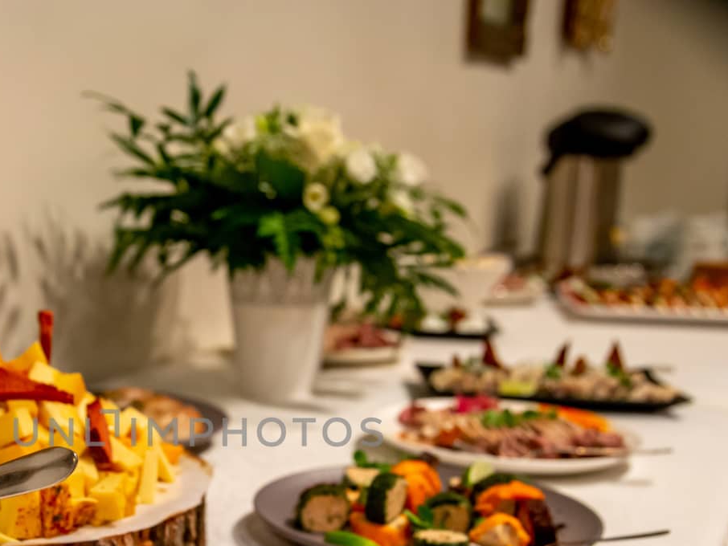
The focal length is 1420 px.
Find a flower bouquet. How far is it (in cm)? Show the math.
Location: (280, 221)
Opposite edges: (111, 136), (447, 288)
Span in the image = √((447 - 111)² + (288 - 136)²) = 369 px
Actual span ≈ 37.0 cm
Distance = focal length · actual span / span in the image = 1420 · 37.0 / 369 = 142.4 cm
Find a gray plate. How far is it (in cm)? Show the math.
Location: (295, 484)
Opposite edges: (259, 515), (600, 535)
Span in the image = √((600 - 259)² + (535 - 515)²) = 342 px
Actual span ≈ 25.9 cm
Distance = focal length · actual span / span in the image = 1420 · 25.9 / 342 = 107.5 cm
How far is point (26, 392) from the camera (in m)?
0.958
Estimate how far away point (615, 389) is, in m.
1.517
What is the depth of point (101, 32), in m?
1.511
